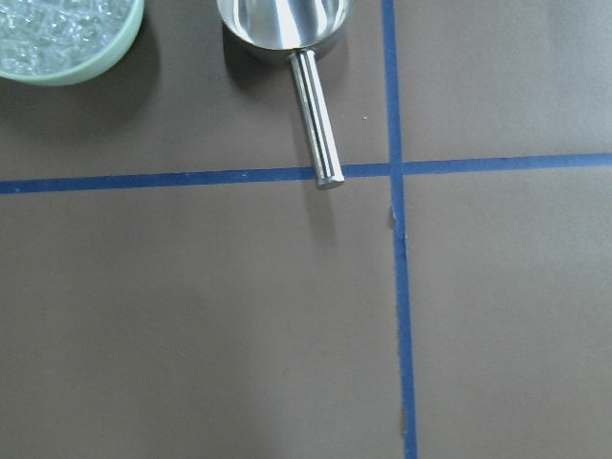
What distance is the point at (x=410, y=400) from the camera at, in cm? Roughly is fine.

About 34cm from the camera.

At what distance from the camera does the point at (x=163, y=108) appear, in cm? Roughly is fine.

It's about 34cm away.

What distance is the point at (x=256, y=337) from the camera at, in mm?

The camera is 334mm from the point at (x=256, y=337).

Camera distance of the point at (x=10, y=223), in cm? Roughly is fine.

33cm from the camera.

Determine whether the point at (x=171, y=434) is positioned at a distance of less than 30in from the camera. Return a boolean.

True

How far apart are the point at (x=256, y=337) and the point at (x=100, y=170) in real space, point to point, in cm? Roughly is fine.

They're about 17cm apart.

